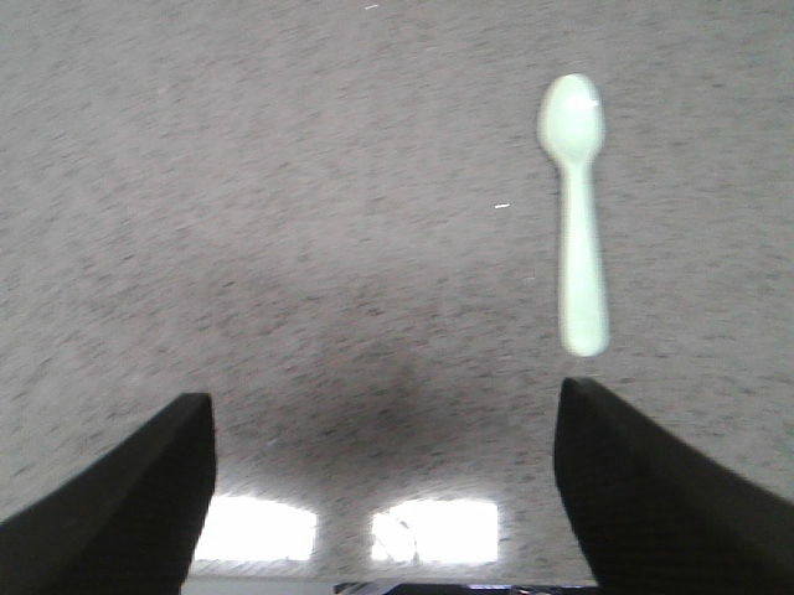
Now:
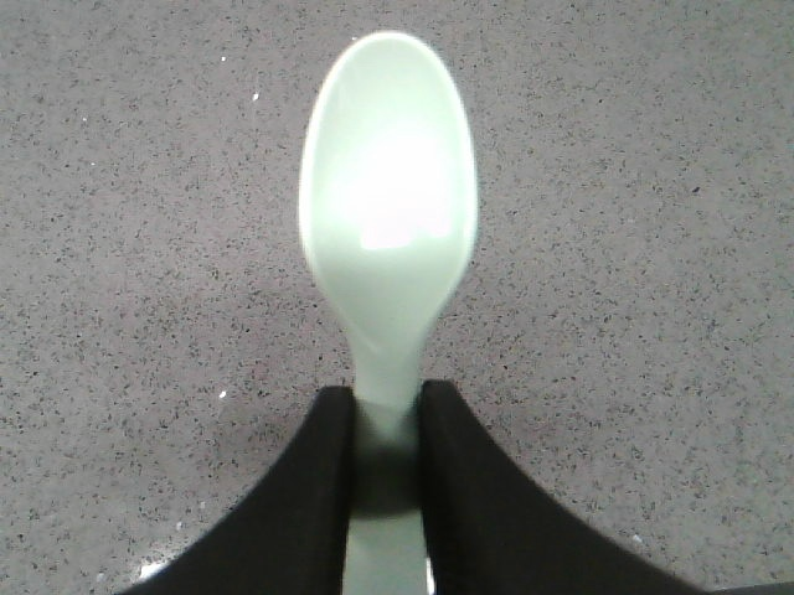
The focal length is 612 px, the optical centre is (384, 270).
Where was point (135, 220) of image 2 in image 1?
[247, 106]
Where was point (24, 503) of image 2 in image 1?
[107, 400]
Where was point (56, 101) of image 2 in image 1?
out of view
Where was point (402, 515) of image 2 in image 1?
moved
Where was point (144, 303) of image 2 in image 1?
[252, 198]
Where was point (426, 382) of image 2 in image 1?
on the gripper
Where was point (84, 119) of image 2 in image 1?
out of view
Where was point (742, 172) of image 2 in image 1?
out of view
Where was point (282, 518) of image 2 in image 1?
on the gripper
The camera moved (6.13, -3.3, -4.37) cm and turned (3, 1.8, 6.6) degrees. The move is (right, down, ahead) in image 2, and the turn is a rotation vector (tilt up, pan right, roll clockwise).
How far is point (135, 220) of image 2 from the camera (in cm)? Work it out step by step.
Same point in image 1: (247, 106)
Lens distortion: small
Without the rotation = (247, 106) rotated by (-3, -1.8, -6.6) degrees = (212, 156)
Disparity in x = 212 - 135 = 77 px
Pixels from centre = 212 - 384 = -172 px
Depth = (focal length * move right - pixels from centre * move ahead) / disparity = (612 * 6.13 - (-172) * (-4.37)) / 77 = (3751.56 - 751.64) / 77 = 2999.92 / 77 = 39.0 cm
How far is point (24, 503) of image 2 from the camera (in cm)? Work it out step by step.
Same point in image 1: (107, 400)
Lens distortion: small
Without the rotation = (107, 400) rotated by (-3, -1.8, -6.6) degrees = (99, 469)
Disparity in x = 99 - 24 = 75 px
Pixels from centre = 99 - 384 = -285 px
Depth = (focal length * move right - pixels from centre * move ahead) / disparity = (612 * 6.13 - (-285) * (-4.37)) / 75 = (3751.56 - 1245.45) / 75 = 2506.11 / 75 = 33.4 cm
